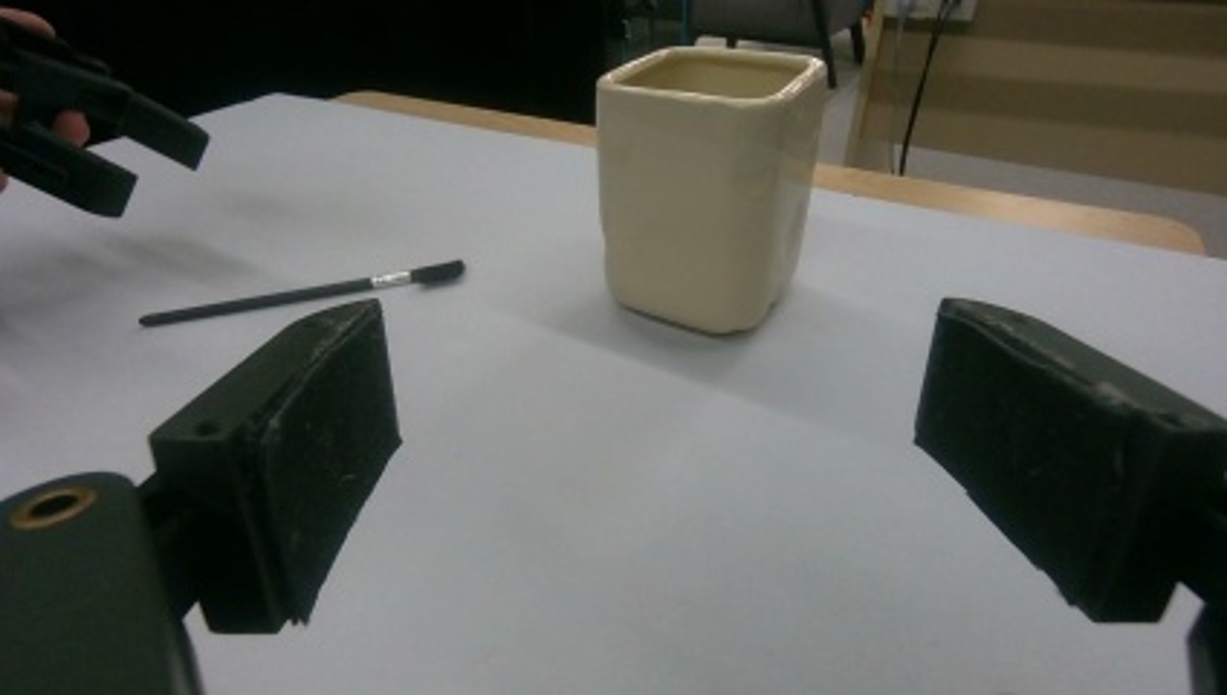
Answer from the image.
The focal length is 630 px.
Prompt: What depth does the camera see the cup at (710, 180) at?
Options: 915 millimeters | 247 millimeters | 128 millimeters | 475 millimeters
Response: 247 millimeters

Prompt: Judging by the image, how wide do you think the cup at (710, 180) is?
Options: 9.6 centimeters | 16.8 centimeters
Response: 9.6 centimeters

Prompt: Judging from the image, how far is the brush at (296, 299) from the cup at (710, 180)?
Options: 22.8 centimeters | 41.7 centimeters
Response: 22.8 centimeters

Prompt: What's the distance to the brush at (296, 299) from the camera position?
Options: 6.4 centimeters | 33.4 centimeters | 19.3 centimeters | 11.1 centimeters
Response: 33.4 centimeters

